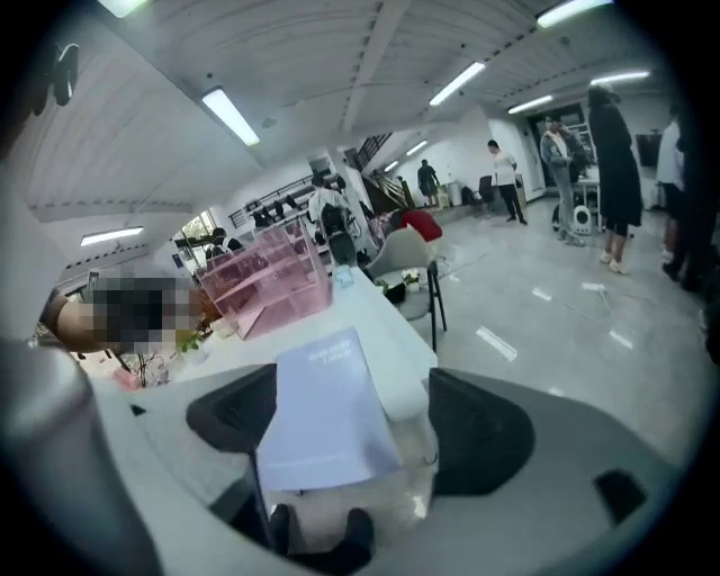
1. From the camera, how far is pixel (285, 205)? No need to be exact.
303 centimeters
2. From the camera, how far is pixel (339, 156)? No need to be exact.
335 centimeters
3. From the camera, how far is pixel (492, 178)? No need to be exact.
323 centimeters
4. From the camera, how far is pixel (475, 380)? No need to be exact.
6 centimeters
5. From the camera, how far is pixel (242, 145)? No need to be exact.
198 centimeters
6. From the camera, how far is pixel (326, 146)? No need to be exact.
321 centimeters
